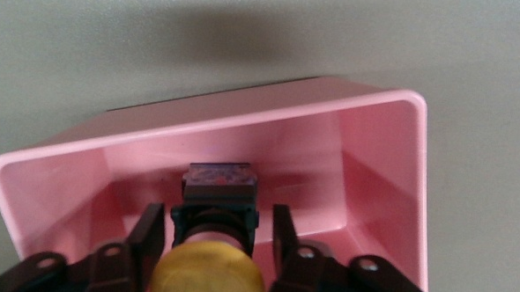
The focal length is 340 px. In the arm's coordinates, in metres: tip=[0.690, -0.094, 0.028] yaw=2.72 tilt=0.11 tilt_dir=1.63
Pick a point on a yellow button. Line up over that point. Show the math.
Yellow button: at (210, 280)
Spot straight below the gripper: (220, 192)
Error right in the picture ≈ -0.003 m
Error up in the picture ≈ 0.016 m (measured parallel to the ground, though from here the point appears below the landing spot)
Picture right, in the arm's axes = (cos(yaw), sin(yaw)) = (cos(2.72), sin(2.72)) = (-0.912, 0.409)
Picture up, in the arm's axes = (-sin(yaw), cos(yaw)) = (-0.409, -0.912)
Move = error right × picture right + error up × picture up = -0.003 × (-0.912, 0.409) + 0.016 × (-0.409, -0.912) = (-0.004, -0.016) m
New position = tip + move = (0.690, -0.094) + (-0.004, -0.016) = (0.686, -0.110) m
Length of the move = √((-0.004)² + (-0.016)²) = 0.016 m
Lined up already (within 0.02 m)? 0.016 < 0.02, so yes
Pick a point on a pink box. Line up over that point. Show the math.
Pink box: at (355, 142)
Spot straight below the gripper: (220, 192)
Error right in the picture ≈ 0.069 m
Error up in the picture ≈ 0.034 m
Picture right, in the arm's axes = (cos(yaw), sin(yaw)) = (cos(2.72), sin(2.72)) = (-0.912, 0.409)
Picture up, in the arm's axes = (-sin(yaw), cos(yaw)) = (-0.409, -0.912)
Move = error right × picture right + error up × picture up = 0.069 × (-0.912, 0.409) + 0.034 × (-0.409, -0.912) = (-0.077, -0.003) m
New position = tip + move = (0.690, -0.094) + (-0.077, -0.003) = (0.613, -0.097) m
Length of the move = √((-0.077)² + (-0.003)²) = 0.077 m
Lined up already (within 0.02 m)? 0.077 ≥ 0.02, so no
